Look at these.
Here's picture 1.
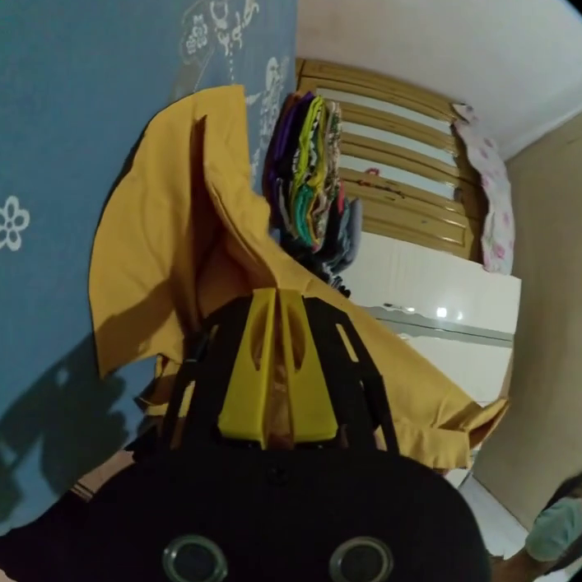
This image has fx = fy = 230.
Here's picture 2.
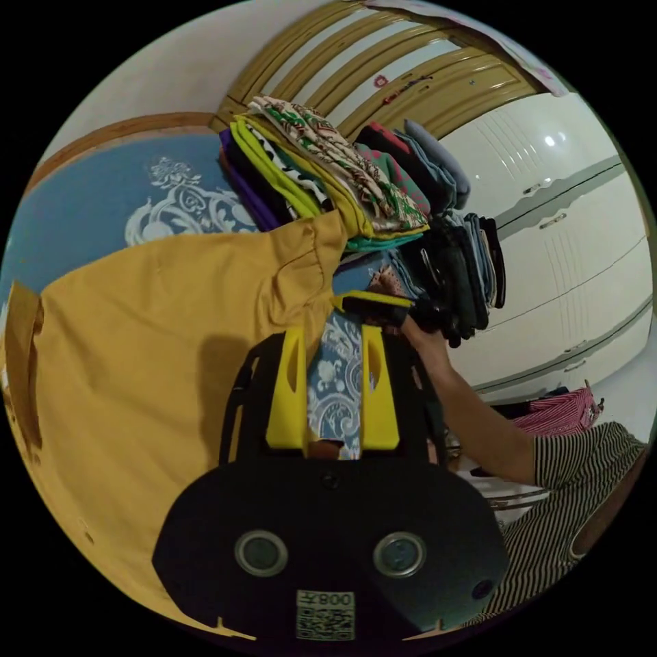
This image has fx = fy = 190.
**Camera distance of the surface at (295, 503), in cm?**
Approx. 4.1 centimeters

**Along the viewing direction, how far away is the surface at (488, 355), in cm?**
Approx. 127.8 centimeters

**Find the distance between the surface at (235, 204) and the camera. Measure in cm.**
Approx. 31.3 centimeters

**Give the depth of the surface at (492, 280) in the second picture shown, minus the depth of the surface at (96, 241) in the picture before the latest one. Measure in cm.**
51.2 centimeters

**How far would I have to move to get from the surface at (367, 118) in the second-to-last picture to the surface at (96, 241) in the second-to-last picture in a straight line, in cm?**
Approx. 253.5 centimeters

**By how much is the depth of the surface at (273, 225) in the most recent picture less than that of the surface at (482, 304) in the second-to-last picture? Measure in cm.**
132.3 centimeters

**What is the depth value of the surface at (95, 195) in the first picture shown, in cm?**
Approx. 11.2 centimeters

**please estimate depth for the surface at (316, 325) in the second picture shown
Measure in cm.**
Approx. 31.8 centimeters

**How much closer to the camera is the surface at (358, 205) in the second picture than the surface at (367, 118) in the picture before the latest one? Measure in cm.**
159.8 centimeters

